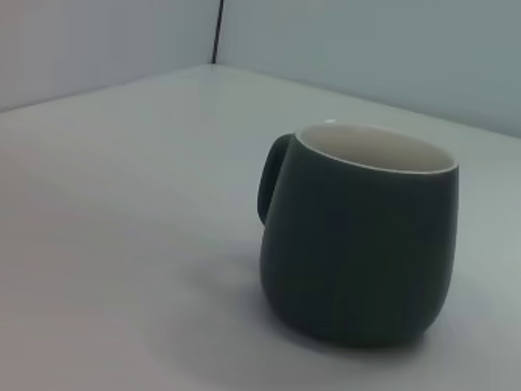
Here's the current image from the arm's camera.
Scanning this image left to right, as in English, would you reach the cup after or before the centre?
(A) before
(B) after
B
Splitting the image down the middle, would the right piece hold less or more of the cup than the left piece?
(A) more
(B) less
A
